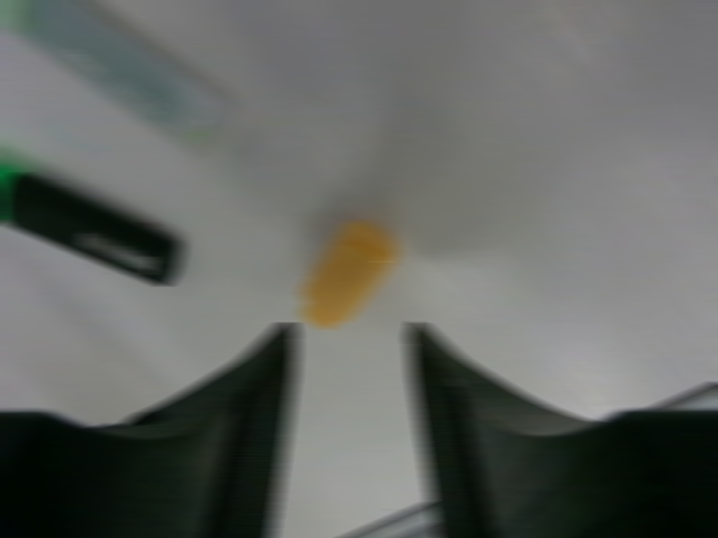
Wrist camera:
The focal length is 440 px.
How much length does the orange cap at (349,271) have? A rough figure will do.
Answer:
5 centimetres
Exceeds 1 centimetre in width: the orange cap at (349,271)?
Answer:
yes
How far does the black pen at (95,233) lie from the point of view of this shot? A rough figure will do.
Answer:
18 centimetres
